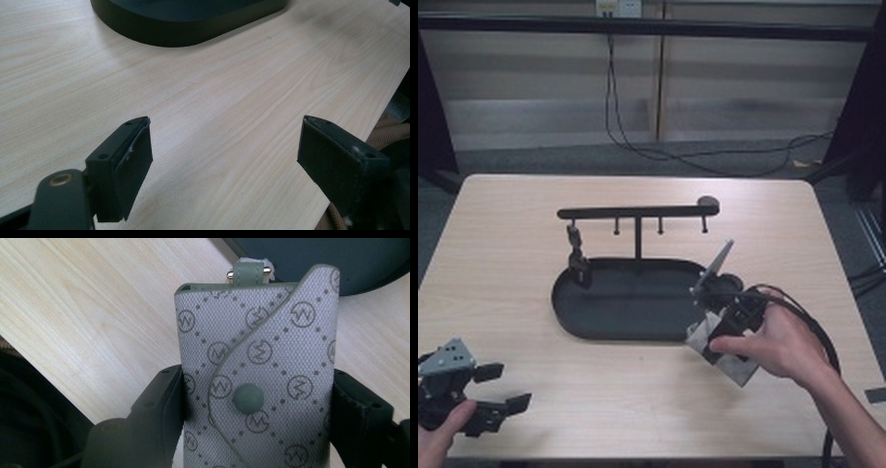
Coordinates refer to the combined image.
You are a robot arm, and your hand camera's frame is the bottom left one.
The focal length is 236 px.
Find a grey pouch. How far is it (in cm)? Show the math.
Position in the image: (260, 395)
Edge pixels: (184, 380), (332, 380)
Size in the image = 332 - 184 = 148 px
True size ≈ 5.2 cm
Depth = focal length · true size / size in the image = 236 · 5.2 / 148 = 8.3 cm
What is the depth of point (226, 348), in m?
0.080
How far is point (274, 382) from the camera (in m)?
0.078
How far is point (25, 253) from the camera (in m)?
0.179
